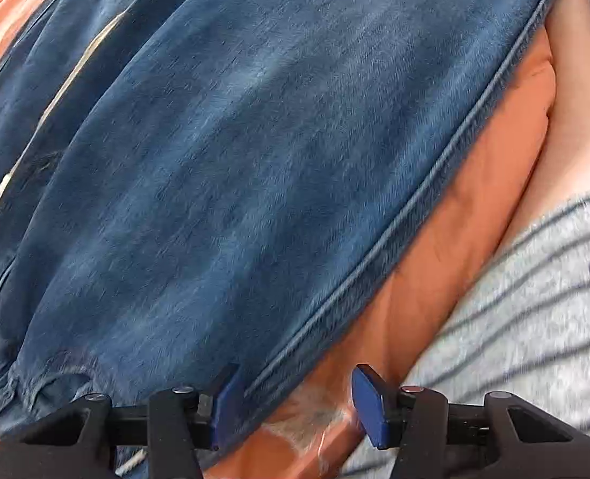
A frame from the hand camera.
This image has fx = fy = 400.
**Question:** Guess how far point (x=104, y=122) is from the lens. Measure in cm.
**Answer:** 20.6 centimetres

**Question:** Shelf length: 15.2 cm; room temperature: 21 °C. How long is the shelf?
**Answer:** The shelf is 15.2 cm long.

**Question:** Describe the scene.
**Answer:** A blue denim garment with a long stitched seam lies across an orange fabric surface. Grey fabric with dark stripes is at the lower right, with some bare skin visible above it. Two dark gripper fingers reach in from the bottom edge.

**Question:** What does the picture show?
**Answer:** A gripper's view of blue denim clothing lying on orange fabric, beside grey striped cloth.

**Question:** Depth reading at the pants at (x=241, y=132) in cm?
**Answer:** 18.6 centimetres

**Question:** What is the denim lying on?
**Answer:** An orange fabric surface.

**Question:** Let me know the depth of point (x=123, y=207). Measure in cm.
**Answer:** 19.6 centimetres

